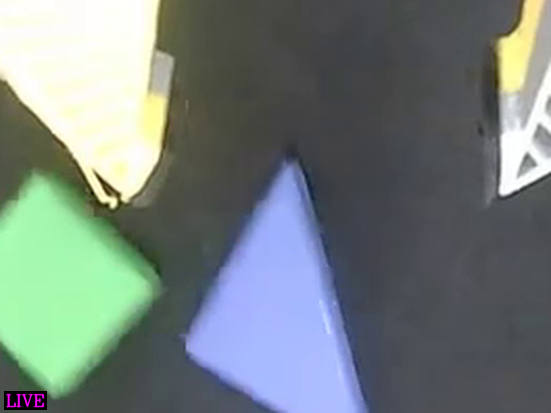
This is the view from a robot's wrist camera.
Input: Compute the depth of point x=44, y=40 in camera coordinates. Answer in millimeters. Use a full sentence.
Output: The estimated depth of point x=44, y=40 from the camera is 105 mm.
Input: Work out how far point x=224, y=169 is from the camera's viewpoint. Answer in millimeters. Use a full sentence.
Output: Point x=224, y=169 appears at a camera distance of 210 mm.
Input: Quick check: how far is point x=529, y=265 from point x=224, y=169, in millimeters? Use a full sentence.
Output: The direct distance between point x=529, y=265 and point x=224, y=169 works out to 68 mm.
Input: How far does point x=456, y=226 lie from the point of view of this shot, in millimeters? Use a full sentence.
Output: The distance between the lens and point x=456, y=226 is 191 mm.
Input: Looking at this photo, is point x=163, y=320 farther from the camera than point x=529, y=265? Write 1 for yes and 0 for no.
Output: 1
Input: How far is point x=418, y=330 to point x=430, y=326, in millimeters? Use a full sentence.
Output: The 3D distance between point x=418, y=330 and point x=430, y=326 comes to 3 mm.
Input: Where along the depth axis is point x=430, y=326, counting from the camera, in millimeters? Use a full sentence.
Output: In this image, the depth of point x=430, y=326 is roughly 194 mm.
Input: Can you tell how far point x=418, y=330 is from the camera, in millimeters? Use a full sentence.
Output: Along the camera's viewing axis, point x=418, y=330 is 195 mm out.
